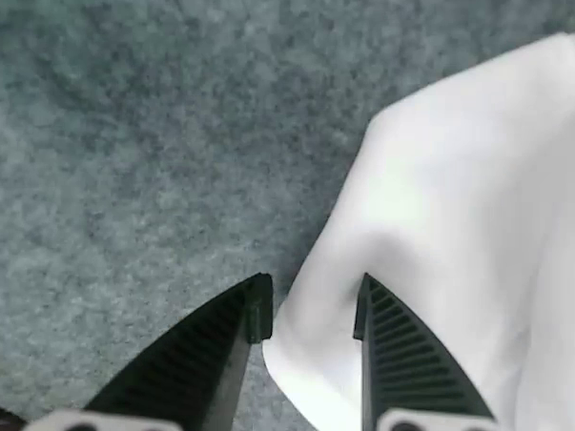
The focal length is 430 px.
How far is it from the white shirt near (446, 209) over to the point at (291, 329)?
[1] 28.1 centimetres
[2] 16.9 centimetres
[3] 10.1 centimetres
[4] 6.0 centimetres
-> 4
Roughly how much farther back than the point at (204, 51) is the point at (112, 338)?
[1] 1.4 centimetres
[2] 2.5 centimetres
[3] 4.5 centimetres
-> 3
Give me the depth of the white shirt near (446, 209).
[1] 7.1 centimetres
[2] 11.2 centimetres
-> 2
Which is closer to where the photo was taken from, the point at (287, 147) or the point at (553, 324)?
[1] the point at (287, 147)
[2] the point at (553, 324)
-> 1
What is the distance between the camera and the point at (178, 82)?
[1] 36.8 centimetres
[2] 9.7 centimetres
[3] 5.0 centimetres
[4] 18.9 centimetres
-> 2
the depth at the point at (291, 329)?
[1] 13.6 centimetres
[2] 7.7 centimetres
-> 1
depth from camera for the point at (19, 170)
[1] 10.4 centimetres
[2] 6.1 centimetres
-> 1
